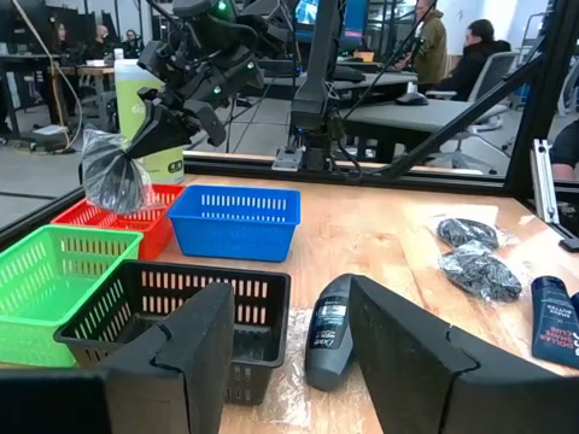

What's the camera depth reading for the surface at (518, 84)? 69.9 centimeters
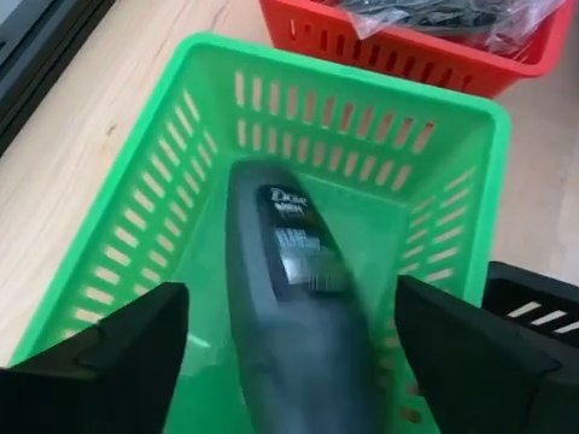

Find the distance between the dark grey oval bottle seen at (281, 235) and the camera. 12.4 centimeters
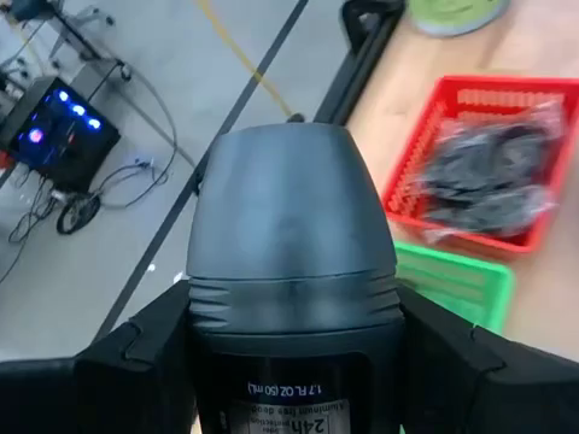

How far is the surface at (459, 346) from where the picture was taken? 7.0 centimeters
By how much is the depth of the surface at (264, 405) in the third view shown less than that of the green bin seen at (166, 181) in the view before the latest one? 7.0 centimeters
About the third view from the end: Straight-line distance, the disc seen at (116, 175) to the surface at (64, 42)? 378.2 centimeters
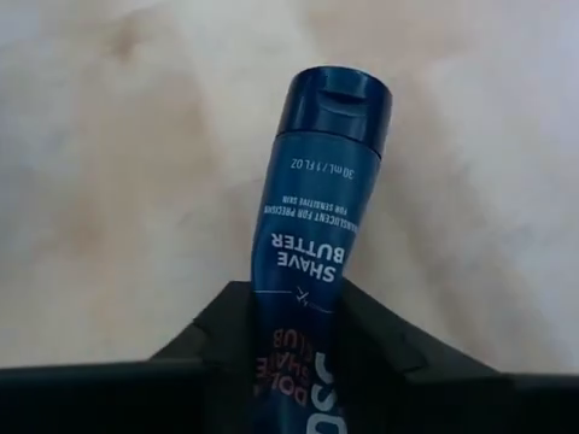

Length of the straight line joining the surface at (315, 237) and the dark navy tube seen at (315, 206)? 0.7 centimeters
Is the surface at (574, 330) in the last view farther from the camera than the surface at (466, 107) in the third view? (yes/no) No
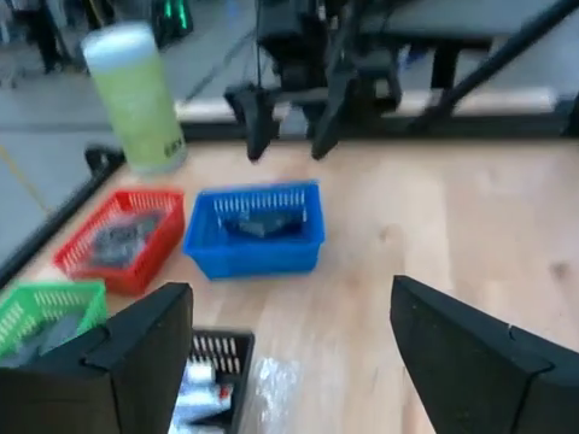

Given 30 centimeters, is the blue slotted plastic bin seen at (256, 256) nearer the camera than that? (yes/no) No
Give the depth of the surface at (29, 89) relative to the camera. 412.1 centimeters
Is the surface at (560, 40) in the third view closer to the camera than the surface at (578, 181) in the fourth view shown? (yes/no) No
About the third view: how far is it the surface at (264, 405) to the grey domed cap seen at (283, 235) 3.3 centimeters
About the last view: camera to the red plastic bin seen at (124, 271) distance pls 40.2 centimeters
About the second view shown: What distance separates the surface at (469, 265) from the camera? 10.9 centimeters
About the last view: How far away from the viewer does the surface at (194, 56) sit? 404.8 centimeters
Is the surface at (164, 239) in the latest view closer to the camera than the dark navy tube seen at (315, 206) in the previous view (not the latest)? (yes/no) No
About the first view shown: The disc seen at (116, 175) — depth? 43.5 centimeters
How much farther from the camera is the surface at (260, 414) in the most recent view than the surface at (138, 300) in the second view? 24.6 centimeters
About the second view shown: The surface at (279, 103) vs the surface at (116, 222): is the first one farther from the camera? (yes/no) Yes
